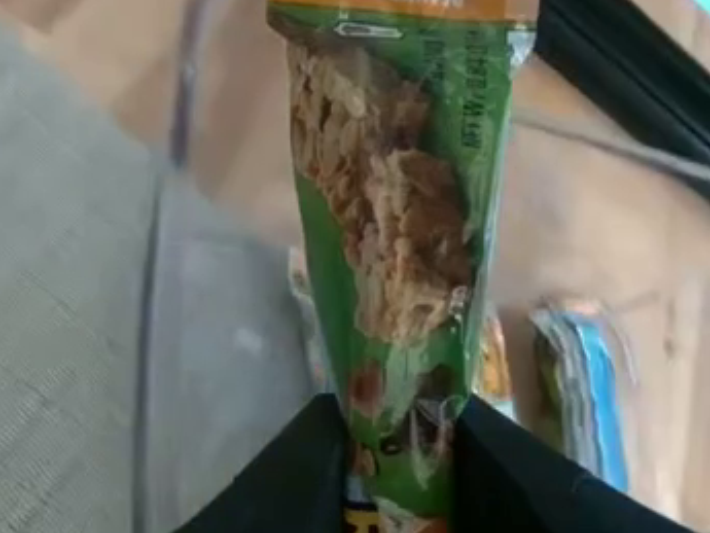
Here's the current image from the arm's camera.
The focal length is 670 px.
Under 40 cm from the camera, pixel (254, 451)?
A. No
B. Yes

B.

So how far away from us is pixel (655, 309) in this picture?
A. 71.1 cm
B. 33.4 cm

B.

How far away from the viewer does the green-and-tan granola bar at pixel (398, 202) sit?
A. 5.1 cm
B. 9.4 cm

B.

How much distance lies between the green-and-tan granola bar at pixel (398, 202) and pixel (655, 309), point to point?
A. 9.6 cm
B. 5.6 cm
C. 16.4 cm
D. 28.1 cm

D.

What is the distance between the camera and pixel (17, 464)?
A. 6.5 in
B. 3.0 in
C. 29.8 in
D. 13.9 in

A.

